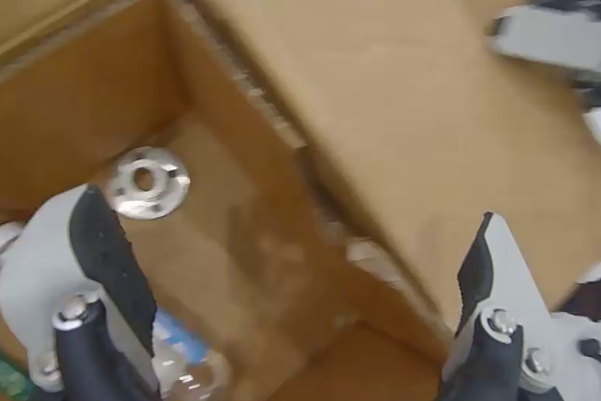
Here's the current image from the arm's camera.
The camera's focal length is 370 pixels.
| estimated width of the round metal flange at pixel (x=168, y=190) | 5.5 cm |
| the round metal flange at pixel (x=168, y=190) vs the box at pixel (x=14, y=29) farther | The round metal flange |
